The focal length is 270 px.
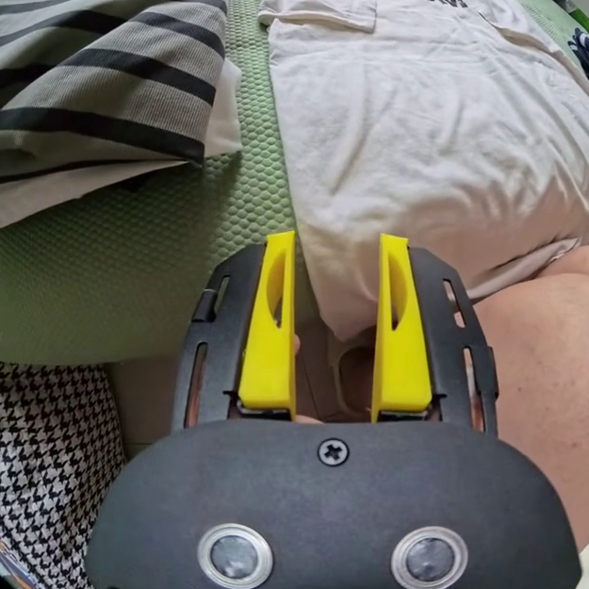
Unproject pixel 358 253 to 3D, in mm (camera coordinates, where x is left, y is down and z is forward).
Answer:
(-55, -35, 223)

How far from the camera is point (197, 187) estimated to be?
225 mm

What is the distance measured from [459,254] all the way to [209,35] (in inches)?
12.18

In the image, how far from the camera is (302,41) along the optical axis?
221 millimetres

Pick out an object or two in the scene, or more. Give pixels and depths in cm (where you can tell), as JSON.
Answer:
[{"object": "white short sleeve shirt", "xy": [437, 114], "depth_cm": 20.9}, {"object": "folded striped garment", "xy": [71, 48]}, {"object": "green bed cover", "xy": [165, 245], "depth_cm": 23.0}]

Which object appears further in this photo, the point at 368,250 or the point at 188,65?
the point at 368,250

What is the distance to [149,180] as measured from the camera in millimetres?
224

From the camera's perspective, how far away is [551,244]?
0.261m

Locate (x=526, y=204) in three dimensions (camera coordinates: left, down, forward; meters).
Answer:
(-0.267, -0.097, 0.219)

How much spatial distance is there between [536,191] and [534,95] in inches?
6.85

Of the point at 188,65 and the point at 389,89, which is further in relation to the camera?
the point at 389,89

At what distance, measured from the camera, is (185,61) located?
12.8 cm

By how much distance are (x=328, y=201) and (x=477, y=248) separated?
17.9 cm

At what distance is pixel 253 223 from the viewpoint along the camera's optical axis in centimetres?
22.6

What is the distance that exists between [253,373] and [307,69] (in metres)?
0.297

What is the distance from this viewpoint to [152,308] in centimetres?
24.6

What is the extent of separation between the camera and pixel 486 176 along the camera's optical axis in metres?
0.208

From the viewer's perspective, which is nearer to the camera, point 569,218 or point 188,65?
point 188,65
